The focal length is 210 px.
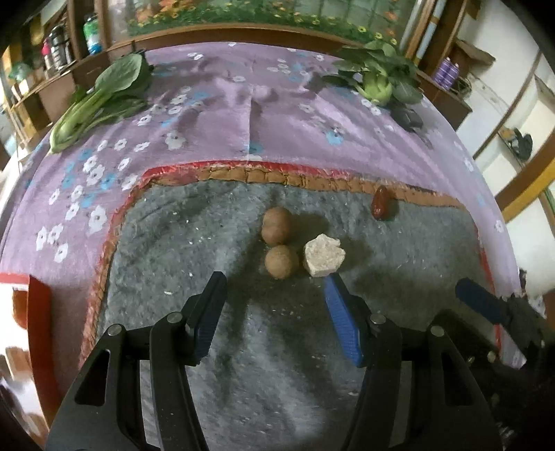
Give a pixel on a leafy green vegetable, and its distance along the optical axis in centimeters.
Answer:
[378,76], 26.2 centimeters

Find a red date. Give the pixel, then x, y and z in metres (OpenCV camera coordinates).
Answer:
(380, 207), at (0.090, -0.016, 0.166)

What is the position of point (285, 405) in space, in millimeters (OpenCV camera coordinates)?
(6, 108, 95)

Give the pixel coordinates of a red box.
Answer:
[42, 322]

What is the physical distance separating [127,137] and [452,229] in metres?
0.394

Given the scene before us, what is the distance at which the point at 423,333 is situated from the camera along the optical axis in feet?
0.213

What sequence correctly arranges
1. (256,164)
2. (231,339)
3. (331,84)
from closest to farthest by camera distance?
(231,339)
(256,164)
(331,84)

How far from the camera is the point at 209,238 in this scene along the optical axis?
0.470 ft

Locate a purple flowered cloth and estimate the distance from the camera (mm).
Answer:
(278, 115), 232 mm

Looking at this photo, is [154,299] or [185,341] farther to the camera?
[154,299]

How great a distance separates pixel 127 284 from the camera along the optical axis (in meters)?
0.117

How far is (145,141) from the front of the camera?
19.0cm

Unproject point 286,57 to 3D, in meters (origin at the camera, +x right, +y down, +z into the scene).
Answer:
(0.025, -0.375, 0.366)

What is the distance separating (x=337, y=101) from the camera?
0.279m

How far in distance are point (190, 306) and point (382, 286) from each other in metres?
0.134

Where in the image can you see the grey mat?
(193, 243)

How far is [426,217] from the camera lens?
0.184m

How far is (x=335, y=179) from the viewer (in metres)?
0.180

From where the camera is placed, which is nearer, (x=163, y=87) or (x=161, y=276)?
(x=161, y=276)

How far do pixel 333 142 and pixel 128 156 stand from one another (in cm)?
22.0

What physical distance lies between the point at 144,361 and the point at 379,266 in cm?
18.2

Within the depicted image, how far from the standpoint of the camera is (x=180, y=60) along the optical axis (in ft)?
1.058
